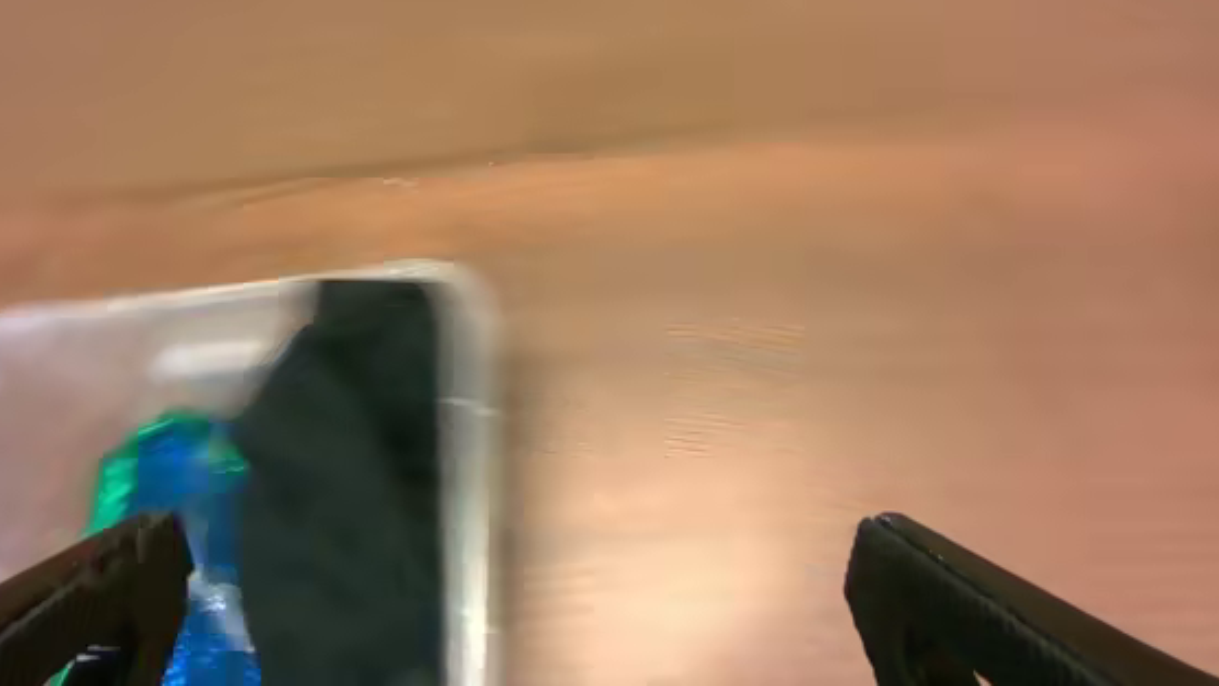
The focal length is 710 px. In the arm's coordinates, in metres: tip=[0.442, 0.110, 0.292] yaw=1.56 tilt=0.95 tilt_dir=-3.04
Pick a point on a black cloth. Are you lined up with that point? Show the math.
Black cloth: pixel (336, 424)
Going straight down, the gripper lands at: (610, 650)
Offset right in the picture ≈ -0.113 m
Offset up in the picture ≈ 0.086 m
Picture right, in the arm's axes = (cos(yaw), sin(yaw)) = (cos(1.56), sin(1.56)) = (0.011, 1.000)
Picture up, in the arm's axes = (-sin(yaw), cos(yaw)) = (-1.000, 0.011)
Move = offset right × picture right + offset up × picture up = -0.113 × (0.011, 1.000) + 0.086 × (-1.000, 0.011) = (-0.087, -0.112) m
Goal = tip + move = (0.442, 0.110) + (-0.087, -0.112) = (0.355, -0.002) m
Length of the move = √((-0.087)² + (-0.112)²) = 0.142 m
Lined up (within 0.02 m)? 0.142 ≥ 0.02, so no
